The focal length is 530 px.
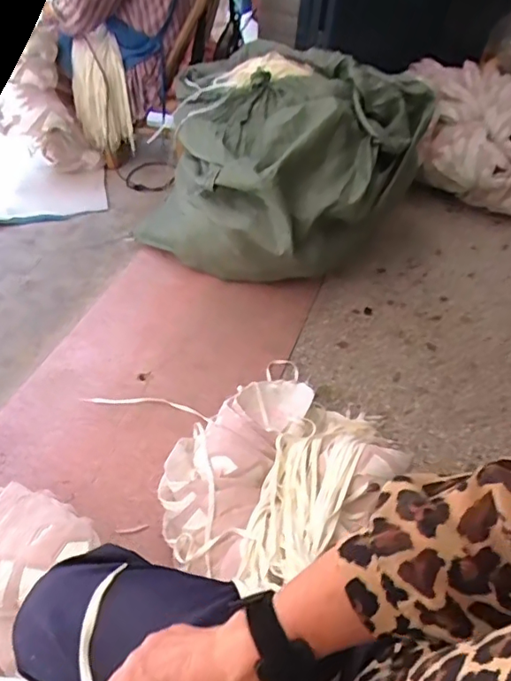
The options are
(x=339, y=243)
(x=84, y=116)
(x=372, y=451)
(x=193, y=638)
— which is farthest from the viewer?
(x=84, y=116)

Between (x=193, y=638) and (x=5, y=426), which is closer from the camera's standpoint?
(x=193, y=638)

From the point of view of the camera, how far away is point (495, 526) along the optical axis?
0.302 metres

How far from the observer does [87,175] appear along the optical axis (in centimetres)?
181.8

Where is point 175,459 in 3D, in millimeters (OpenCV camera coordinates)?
(-145, 215, 955)

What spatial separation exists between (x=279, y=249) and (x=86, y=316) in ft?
1.653

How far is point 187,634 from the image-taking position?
14.65 inches

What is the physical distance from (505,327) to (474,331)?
0.101 metres

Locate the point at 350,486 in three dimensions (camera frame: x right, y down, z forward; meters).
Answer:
(0.152, 0.234, 0.844)

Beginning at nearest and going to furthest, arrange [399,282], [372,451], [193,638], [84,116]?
[193,638]
[372,451]
[399,282]
[84,116]

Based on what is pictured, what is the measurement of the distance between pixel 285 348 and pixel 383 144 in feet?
1.655

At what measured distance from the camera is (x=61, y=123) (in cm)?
161.6

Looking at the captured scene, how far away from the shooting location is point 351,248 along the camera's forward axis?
1.375 metres

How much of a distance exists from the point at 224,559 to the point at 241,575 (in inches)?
1.64

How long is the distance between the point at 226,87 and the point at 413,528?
49.91 inches

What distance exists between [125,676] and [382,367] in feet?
3.330

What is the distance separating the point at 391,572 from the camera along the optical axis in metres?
0.315

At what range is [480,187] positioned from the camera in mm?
1669

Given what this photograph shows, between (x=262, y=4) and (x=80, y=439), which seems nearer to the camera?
(x=80, y=439)

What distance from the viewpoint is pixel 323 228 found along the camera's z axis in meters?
1.259

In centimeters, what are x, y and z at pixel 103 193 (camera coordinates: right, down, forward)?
(-48.9, -47.5, 170.8)

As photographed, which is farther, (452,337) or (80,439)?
(452,337)

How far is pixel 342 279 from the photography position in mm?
1450
